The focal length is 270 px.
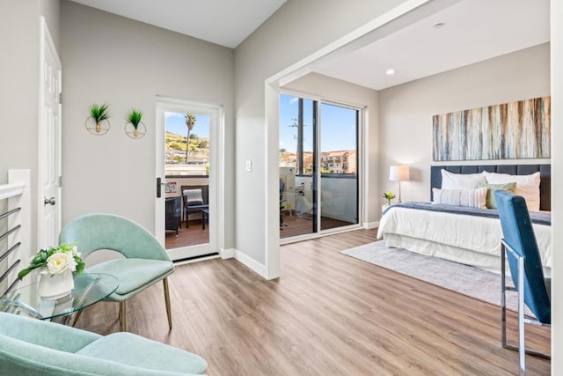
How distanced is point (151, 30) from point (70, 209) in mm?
2174

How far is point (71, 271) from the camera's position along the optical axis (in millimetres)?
1327

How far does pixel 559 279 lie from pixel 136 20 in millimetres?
4054

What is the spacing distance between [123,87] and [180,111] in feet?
2.17

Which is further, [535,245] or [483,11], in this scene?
[483,11]

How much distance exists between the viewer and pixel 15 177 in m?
1.61

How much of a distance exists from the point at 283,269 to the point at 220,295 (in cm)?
92

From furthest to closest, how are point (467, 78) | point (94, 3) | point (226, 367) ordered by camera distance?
point (467, 78) → point (94, 3) → point (226, 367)

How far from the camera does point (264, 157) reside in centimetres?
298

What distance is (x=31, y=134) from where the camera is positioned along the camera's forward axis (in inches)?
66.0

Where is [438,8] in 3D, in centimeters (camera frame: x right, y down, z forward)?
(93, -107, 158)

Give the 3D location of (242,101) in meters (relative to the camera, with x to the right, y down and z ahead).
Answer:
(-0.51, -1.12, 3.46)

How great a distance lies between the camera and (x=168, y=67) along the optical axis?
3191mm

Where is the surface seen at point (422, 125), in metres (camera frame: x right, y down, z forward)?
(2.64, -1.17, 4.98)

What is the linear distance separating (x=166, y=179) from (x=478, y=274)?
377cm

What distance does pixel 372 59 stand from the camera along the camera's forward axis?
160 inches

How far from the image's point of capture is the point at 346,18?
2025 mm

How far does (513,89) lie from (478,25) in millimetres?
1408

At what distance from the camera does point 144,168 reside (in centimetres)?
308

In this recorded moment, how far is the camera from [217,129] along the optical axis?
12.0ft

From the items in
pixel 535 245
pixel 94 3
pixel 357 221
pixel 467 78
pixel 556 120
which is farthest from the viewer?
pixel 357 221

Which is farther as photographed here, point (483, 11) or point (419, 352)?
point (483, 11)

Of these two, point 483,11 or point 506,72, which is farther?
point 506,72
